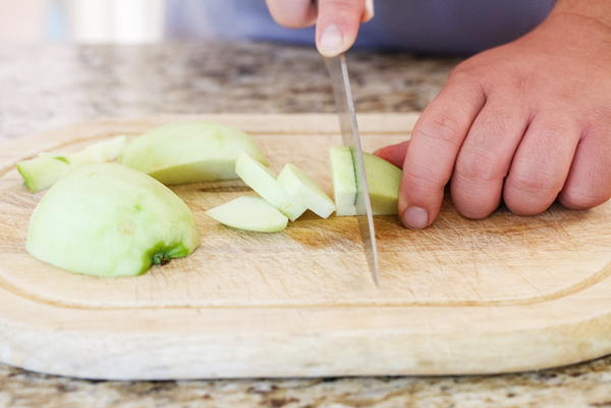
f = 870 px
depth of the knife
[inches]

Somewhere near 15.7 in.

Tell me if the apple chunk at (109, 222) is nearer to the camera than 7 in. (yes/no)

no

Is the surface at (185, 248) at less than 11 in from the camera? (yes/no)

no

dist the apple chunk at (109, 222) to the knife at (353, 144) (inches)?

approx 4.7 in

What depth would a depth sensor at the camera report for the surface at (84, 223) (inches)?

I'd estimate 13.4 in.

So how far away from us is the surface at (337, 300) in this picture (inches)?

About 13.1 in.

Depth to the surface at (292, 228), please. [inches]

Around 15.2 in.

